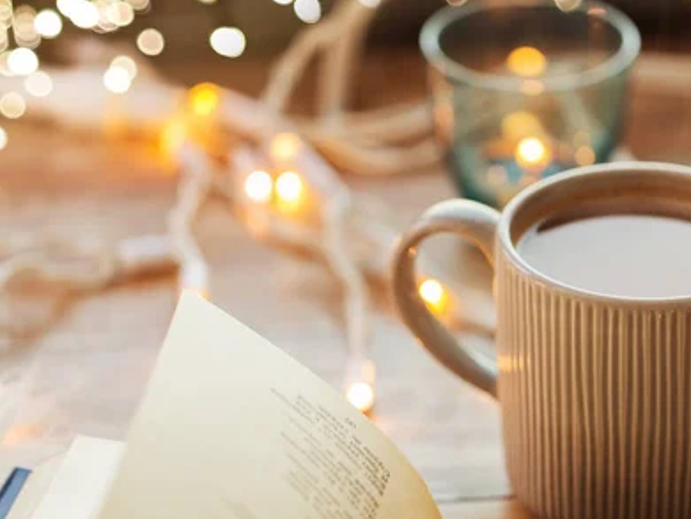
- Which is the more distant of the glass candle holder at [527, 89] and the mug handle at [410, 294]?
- The glass candle holder
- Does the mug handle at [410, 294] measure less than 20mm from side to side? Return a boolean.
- False
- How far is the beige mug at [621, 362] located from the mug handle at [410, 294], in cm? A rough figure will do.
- Approx. 9cm
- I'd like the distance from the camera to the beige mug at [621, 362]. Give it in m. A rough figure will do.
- Approx. 0.55m
